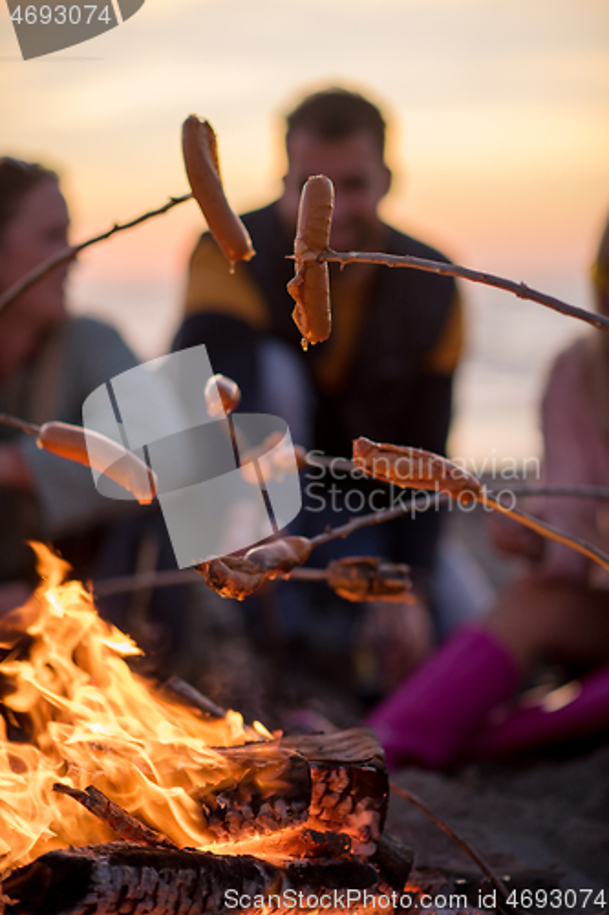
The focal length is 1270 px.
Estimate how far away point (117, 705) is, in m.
1.326
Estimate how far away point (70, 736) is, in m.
1.267
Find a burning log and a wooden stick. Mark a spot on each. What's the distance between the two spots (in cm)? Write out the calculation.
Burning log: pixel (302, 789), depth ~ 122.0 cm
Wooden stick: pixel (116, 817), depth ~ 119.5 cm
Offset in the image plane ~ 17.7 cm
Depth offset = 122.0 - 119.5 = 2.5 cm
Distance = sqrt(offset in the image plane**2 + depth offset**2) = sqrt(17.7**2 + 2.5**2) = 17.9 cm
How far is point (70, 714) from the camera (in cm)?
131.0
